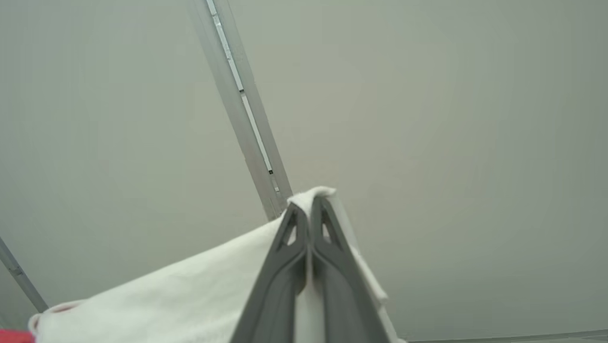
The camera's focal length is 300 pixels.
From where this photo was taken, how far away is the surface at (188, 72)?
about 0.541 m
Is it the surface at (604, 108) or the surface at (114, 253) that's closer to the camera?
the surface at (604, 108)
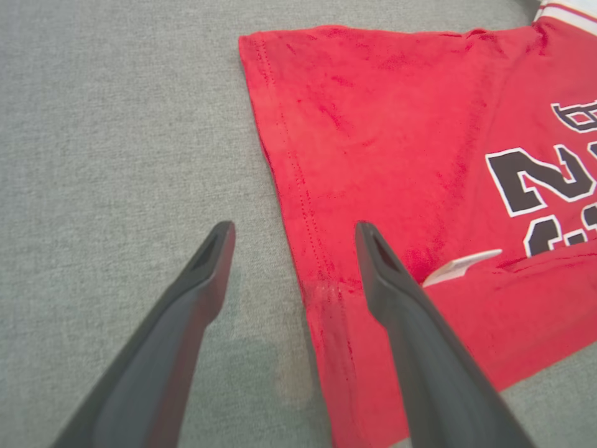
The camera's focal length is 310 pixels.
From where this photo was taken, how far away is the surface at (313, 165)?
about 0.178 m
Is it the surface at (587, 43) or the surface at (37, 81) that's closer to the camera?
the surface at (37, 81)
